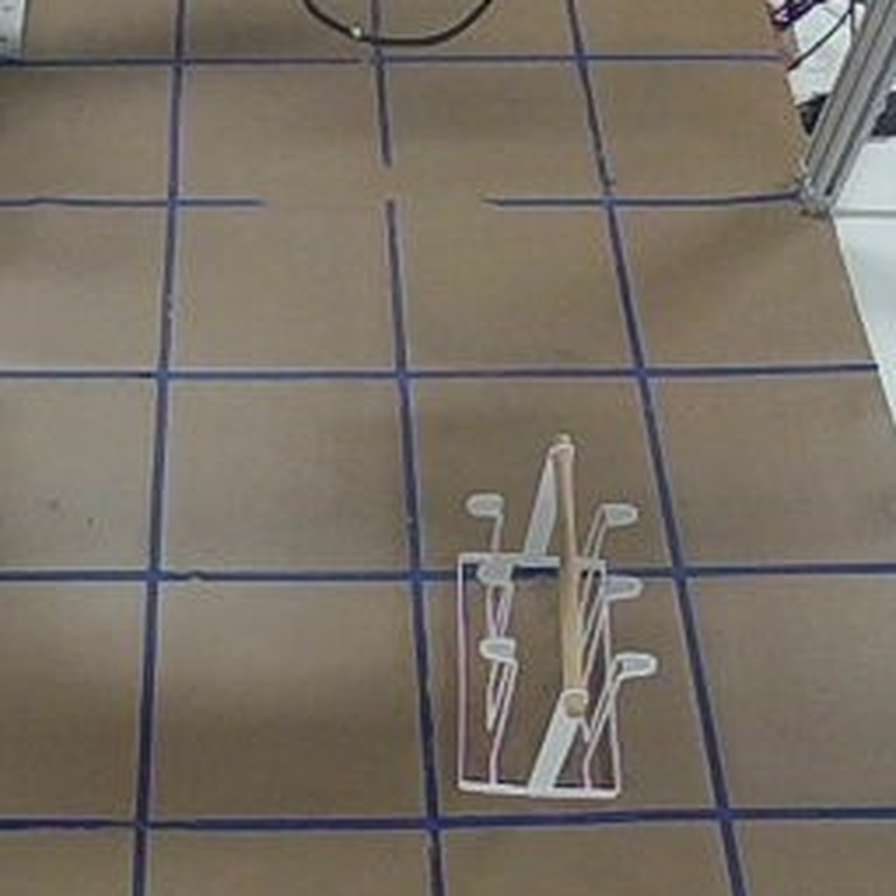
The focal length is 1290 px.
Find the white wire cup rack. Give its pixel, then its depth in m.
(533, 621), 1.146 m
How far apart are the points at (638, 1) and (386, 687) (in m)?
1.011
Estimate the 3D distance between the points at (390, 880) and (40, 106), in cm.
100.2
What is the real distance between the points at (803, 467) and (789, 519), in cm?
6.3
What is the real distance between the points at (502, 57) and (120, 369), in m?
0.644
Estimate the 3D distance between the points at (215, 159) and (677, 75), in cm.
55.9
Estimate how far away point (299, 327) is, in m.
1.331
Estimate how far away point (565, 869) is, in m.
1.038
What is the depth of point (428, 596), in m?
1.167
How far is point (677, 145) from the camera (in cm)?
146.2
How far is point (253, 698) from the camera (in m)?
1.123
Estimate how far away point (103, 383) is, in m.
1.294
